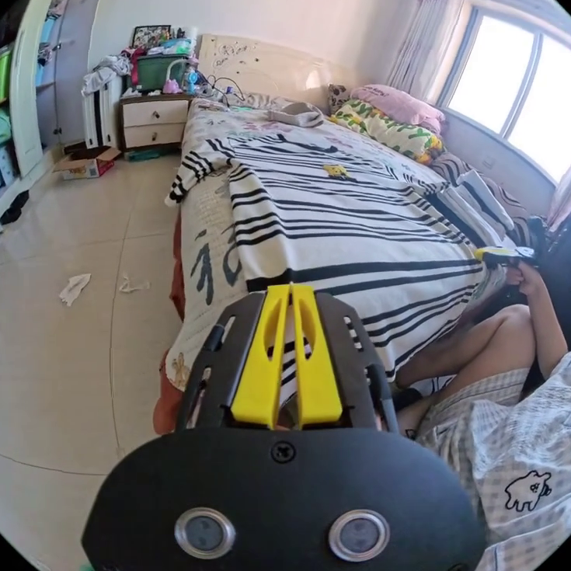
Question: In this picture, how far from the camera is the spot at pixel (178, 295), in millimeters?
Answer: 491 mm

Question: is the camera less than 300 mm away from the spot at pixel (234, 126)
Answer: no

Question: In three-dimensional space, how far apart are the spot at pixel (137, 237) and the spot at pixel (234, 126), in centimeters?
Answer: 64.2 cm

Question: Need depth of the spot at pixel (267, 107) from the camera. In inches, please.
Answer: 49.6 in

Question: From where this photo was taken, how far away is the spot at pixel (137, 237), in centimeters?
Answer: 85.9 cm

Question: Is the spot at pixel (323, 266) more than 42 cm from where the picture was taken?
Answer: no

